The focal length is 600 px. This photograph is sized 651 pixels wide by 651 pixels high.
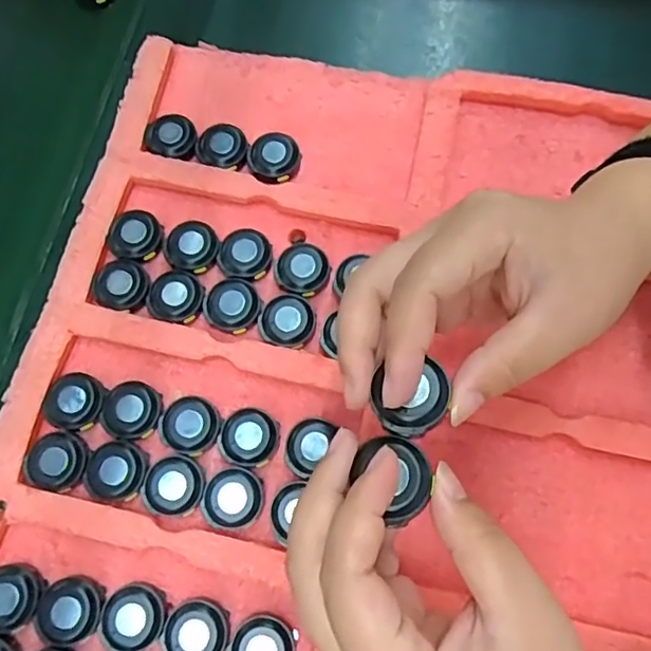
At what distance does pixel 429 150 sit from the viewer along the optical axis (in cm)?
35.3

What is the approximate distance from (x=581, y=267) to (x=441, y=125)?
17.1cm

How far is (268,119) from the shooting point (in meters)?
0.371

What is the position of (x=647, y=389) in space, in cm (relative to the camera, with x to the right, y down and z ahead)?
(16.9, 3.3, 31.9)

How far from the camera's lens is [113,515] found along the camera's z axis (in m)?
0.297

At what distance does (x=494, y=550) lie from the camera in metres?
0.197

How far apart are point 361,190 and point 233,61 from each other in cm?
12.7

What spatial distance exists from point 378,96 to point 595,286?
0.213 metres

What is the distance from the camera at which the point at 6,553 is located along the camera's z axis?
300mm

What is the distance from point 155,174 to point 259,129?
0.070 m

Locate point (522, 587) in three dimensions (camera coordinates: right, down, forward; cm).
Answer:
(6.3, 8.3, 19.4)

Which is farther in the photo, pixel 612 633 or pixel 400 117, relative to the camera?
pixel 400 117

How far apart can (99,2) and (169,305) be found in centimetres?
25.9

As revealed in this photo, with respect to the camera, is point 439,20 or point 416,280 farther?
point 439,20

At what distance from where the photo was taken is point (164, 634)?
11.12 inches

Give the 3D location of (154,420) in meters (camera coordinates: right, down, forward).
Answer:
(-0.089, 0.049, 0.313)

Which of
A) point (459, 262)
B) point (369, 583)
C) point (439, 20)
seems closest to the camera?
point (369, 583)

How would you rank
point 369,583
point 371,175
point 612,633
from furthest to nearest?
point 371,175 > point 612,633 > point 369,583

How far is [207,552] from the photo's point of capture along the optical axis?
291mm

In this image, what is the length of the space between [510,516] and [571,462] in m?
0.043

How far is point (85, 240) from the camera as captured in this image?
1.105 feet

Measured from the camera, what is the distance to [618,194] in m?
0.250

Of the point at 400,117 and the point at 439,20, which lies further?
the point at 439,20
